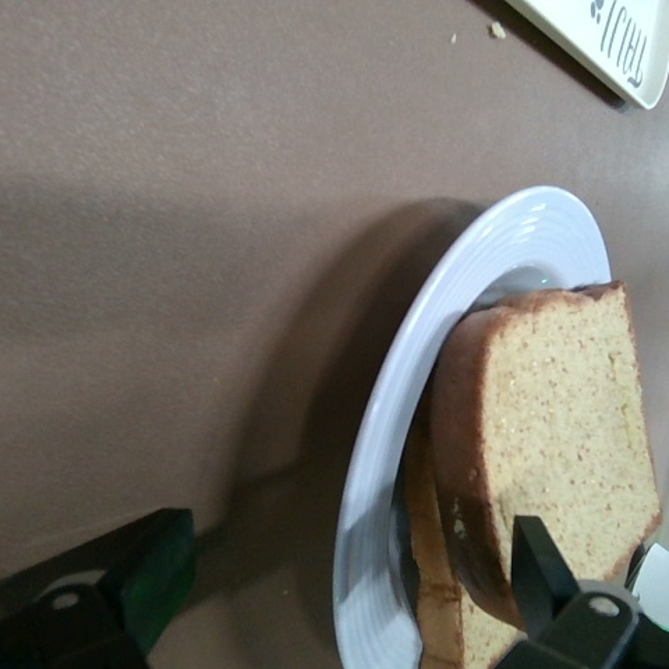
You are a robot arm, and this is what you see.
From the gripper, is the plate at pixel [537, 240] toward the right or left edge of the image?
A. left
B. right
B

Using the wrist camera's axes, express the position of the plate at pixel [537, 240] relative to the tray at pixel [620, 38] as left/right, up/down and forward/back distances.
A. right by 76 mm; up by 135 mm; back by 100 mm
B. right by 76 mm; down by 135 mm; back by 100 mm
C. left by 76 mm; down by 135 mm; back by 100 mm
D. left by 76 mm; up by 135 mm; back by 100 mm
C

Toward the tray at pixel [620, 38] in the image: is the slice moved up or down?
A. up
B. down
A

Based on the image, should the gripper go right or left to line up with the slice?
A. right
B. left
A

